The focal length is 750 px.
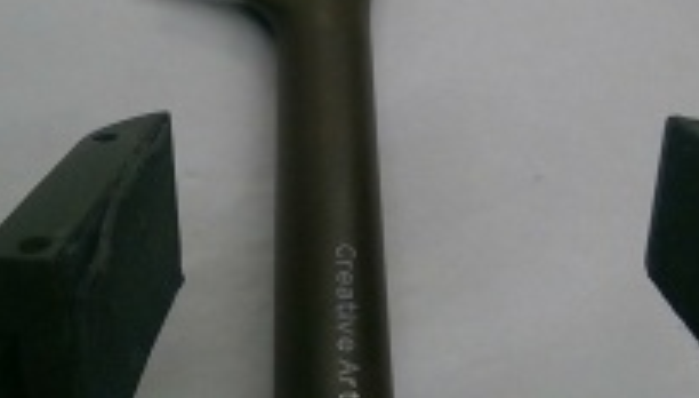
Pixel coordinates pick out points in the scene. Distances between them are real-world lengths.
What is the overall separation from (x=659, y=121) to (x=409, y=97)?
0.064 metres

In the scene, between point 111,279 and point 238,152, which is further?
point 238,152

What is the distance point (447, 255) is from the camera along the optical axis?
15.1 cm

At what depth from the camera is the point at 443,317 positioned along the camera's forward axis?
0.146 meters

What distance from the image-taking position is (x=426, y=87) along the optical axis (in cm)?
16.5

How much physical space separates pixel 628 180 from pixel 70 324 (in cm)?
13.6

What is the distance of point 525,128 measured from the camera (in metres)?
0.168

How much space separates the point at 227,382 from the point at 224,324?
0.033 ft

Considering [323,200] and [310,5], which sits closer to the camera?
[323,200]

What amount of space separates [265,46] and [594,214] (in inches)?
3.16

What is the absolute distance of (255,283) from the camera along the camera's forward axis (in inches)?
5.44

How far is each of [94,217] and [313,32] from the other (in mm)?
86

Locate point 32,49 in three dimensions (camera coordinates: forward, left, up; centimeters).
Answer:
(14.2, 6.2, 2.9)

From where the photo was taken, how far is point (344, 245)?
12.9 cm

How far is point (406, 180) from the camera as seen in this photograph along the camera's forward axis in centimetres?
15.5

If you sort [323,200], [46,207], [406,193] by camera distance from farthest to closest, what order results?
[406,193] → [323,200] → [46,207]

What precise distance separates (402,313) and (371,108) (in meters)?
0.041

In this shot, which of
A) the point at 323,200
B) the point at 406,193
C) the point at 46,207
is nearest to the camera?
the point at 46,207

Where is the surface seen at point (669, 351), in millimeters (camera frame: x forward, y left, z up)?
(157, -66, -31)

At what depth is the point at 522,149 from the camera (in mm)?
166

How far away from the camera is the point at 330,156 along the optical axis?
13.7 cm

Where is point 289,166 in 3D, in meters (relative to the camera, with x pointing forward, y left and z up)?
(0.137, 0.011, 0.006)
